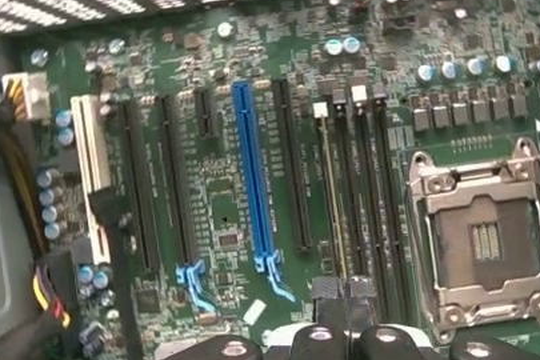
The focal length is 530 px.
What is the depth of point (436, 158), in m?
0.279
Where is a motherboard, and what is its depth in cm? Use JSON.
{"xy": [435, 142], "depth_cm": 27.9}
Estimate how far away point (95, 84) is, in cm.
27.9
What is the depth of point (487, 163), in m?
0.276
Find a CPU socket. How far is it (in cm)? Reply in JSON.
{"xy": [482, 222], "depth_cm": 27.6}
